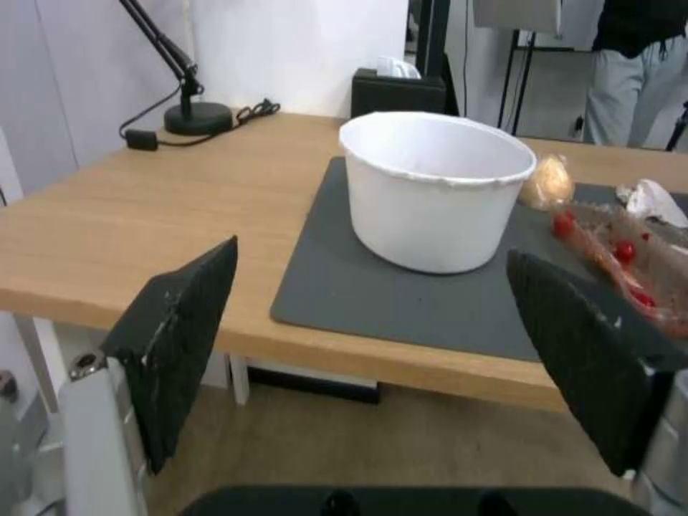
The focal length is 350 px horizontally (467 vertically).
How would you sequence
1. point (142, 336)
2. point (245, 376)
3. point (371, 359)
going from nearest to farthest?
point (142, 336) < point (371, 359) < point (245, 376)

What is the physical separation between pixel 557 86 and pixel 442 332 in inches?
125.26

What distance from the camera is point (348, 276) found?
0.379 m

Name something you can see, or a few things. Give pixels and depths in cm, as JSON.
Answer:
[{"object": "bowl", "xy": [438, 189], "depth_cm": 32.9}]

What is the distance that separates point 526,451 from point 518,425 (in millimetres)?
83

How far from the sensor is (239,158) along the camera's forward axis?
2.091 feet

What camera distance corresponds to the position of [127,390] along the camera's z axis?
0.237 feet

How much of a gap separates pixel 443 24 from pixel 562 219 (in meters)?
0.625

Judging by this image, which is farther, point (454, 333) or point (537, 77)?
point (537, 77)

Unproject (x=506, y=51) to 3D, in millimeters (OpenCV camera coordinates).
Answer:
(1300, -1241, 2762)

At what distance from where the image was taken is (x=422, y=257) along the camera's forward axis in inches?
14.61

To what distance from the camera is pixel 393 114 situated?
1.668ft

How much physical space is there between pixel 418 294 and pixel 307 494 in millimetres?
318

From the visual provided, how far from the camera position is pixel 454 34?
277.0cm

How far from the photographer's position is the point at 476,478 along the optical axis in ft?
3.487

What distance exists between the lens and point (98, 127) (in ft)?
3.177

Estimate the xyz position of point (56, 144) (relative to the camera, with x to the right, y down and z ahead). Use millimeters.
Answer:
(-823, -244, 986)

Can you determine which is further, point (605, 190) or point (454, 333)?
point (605, 190)
